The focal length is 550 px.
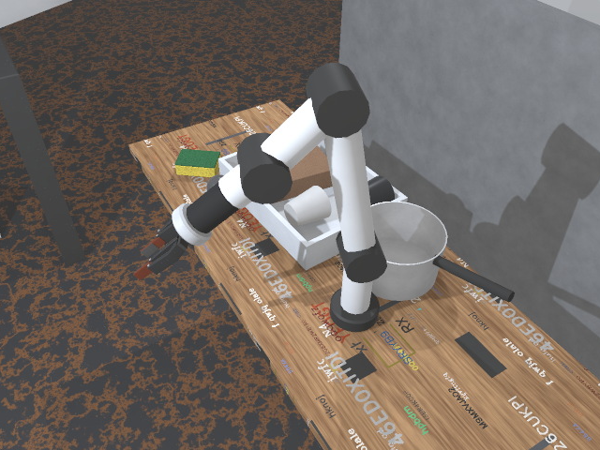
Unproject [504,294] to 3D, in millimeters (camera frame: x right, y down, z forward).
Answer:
(378, 129, 1020)

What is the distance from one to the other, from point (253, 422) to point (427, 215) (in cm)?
96.3

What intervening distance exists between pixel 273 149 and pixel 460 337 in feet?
1.909

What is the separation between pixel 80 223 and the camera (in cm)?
248.0

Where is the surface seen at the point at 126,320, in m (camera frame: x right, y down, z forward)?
(-0.663, 0.363, 2.080)

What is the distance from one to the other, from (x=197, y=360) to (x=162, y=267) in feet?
3.753

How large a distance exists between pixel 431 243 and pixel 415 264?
0.168 metres

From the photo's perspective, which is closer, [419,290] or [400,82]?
[419,290]

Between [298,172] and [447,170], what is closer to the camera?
[298,172]

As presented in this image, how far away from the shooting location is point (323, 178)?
143.9 cm

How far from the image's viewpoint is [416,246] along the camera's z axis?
1.306 meters

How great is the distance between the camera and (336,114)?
0.774m

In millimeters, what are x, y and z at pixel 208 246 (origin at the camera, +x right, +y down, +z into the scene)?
(-218, 50, 1305)

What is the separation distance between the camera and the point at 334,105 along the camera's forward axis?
76.3 cm

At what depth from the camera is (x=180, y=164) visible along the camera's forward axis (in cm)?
148.3

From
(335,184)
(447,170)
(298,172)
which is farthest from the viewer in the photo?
(447,170)

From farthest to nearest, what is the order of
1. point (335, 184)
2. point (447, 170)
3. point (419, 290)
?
point (447, 170) > point (419, 290) > point (335, 184)

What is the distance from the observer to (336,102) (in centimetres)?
76.1

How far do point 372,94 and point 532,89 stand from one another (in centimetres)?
61.5

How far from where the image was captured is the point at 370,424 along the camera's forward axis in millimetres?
977

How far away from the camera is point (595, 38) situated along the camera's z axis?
1.074m

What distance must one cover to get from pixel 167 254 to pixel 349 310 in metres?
0.411
